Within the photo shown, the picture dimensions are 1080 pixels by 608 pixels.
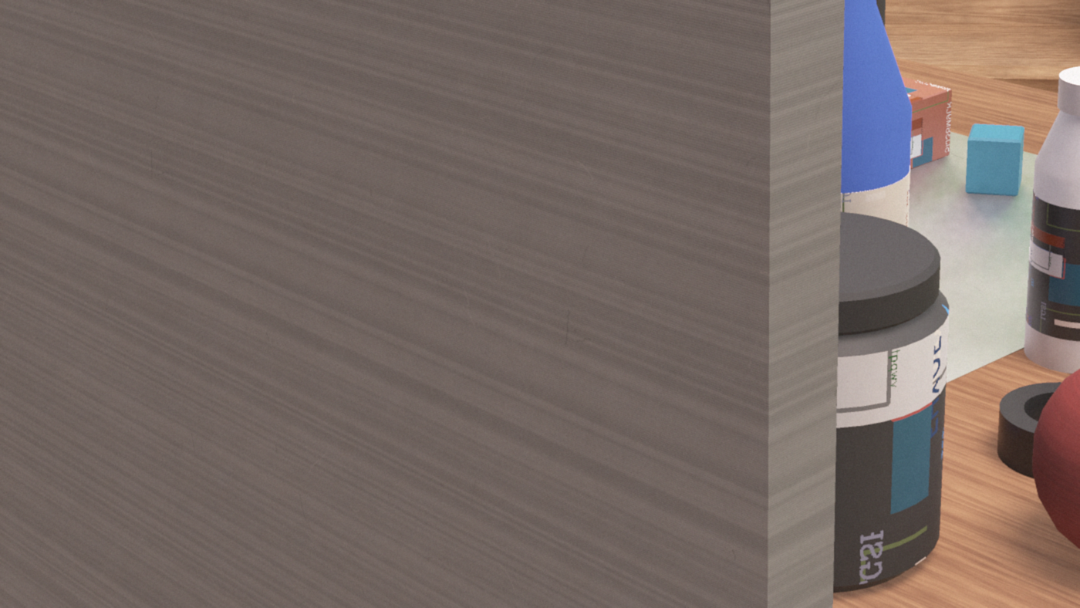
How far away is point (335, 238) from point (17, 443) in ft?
0.711

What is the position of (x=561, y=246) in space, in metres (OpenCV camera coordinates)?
(0.004, -0.012, 0.417)

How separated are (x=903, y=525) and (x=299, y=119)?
0.306 m

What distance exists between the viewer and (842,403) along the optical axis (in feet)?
2.189

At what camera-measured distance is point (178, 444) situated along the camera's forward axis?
22.37 inches

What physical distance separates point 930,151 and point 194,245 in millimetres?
657

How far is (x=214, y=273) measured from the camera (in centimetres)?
52.6

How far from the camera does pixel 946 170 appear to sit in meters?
1.100

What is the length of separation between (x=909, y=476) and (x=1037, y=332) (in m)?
0.199

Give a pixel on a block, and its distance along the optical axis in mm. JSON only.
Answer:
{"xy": [994, 160], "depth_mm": 1053}

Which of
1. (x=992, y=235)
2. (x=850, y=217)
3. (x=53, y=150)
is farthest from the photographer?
(x=992, y=235)

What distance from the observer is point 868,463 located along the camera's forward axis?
0.678 metres

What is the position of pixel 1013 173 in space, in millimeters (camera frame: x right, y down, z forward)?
(244, -67, 1053)

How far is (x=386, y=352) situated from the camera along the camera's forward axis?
1.565ft

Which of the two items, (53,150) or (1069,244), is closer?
(53,150)

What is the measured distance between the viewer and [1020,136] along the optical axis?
1052 mm

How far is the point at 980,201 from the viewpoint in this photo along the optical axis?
1.053 metres

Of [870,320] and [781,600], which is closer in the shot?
[781,600]
